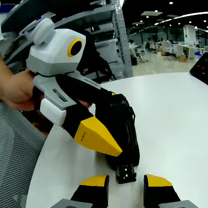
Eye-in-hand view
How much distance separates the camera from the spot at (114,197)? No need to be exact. It's about 4 inches away.
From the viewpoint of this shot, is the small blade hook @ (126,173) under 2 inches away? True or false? False
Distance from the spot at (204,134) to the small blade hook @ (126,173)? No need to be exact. I get 6 inches.
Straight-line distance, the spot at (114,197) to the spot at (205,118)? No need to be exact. Best guess: 9 inches.
